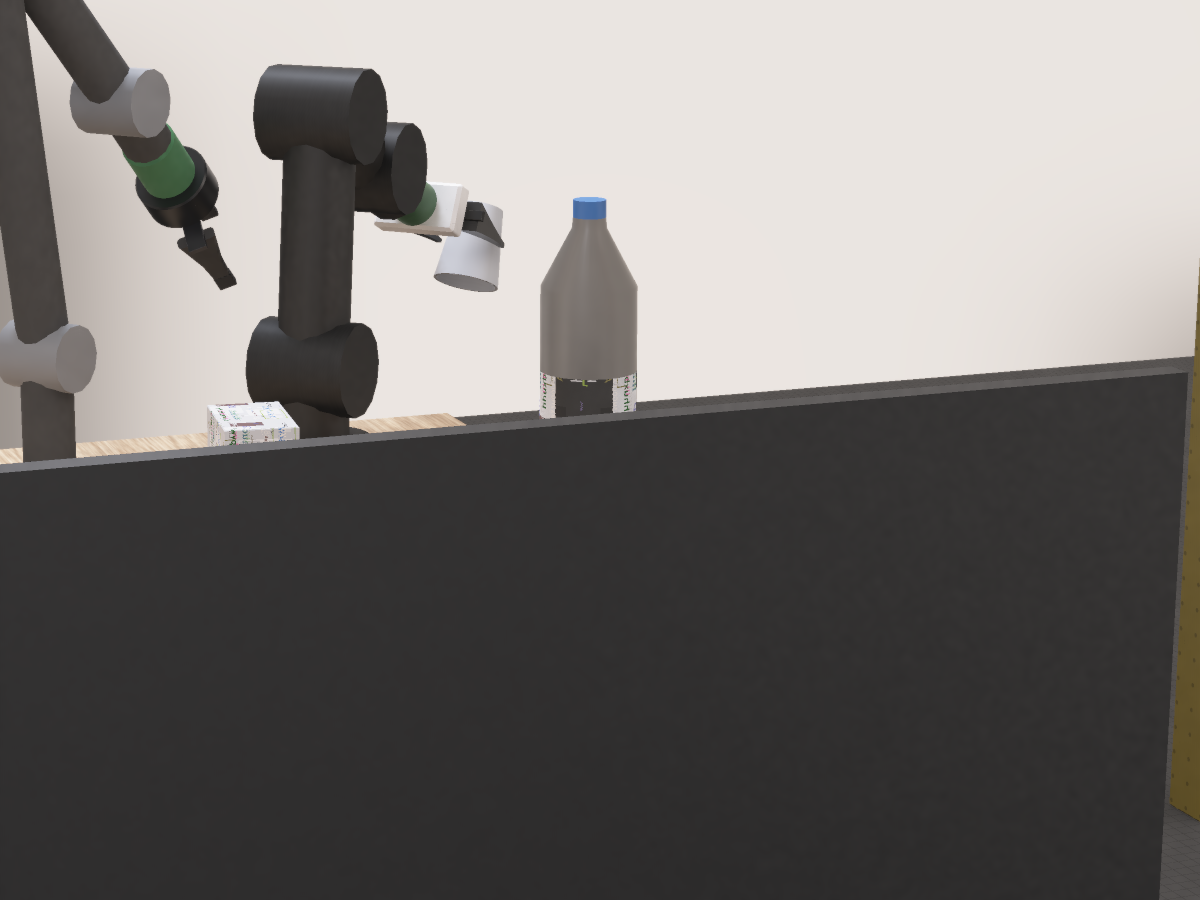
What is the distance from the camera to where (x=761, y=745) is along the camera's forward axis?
1.877 metres

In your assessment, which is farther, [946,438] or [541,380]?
[541,380]

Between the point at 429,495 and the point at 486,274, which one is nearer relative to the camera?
the point at 429,495

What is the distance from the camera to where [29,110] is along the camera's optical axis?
2.710m

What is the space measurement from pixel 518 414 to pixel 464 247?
4.205 m

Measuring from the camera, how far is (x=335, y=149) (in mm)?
2897

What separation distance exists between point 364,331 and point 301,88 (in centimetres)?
24.5

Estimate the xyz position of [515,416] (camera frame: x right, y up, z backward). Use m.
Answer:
(-0.210, 0.083, -7.483)

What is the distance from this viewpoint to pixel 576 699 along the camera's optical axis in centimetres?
182.0

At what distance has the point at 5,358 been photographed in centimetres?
279.4

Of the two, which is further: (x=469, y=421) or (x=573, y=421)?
(x=469, y=421)

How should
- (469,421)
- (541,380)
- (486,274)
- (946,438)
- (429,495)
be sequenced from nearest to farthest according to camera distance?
(429,495) < (946,438) < (541,380) < (486,274) < (469,421)

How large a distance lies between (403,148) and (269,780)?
1.388 metres

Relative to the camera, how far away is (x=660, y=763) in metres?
1.852

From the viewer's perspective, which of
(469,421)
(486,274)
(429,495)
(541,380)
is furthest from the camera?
(469,421)

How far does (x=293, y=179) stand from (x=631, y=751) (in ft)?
3.950

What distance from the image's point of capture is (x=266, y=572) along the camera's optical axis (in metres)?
1.725

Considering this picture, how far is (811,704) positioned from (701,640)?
0.301 feet

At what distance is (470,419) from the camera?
744.6 cm

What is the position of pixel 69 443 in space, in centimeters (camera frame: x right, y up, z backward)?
(-49.8, 0.6, -282.0)

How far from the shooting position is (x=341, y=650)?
1.753m

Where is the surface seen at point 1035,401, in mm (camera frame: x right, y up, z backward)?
(275, 31, -1899)

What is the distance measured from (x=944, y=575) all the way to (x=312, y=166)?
117.4 cm
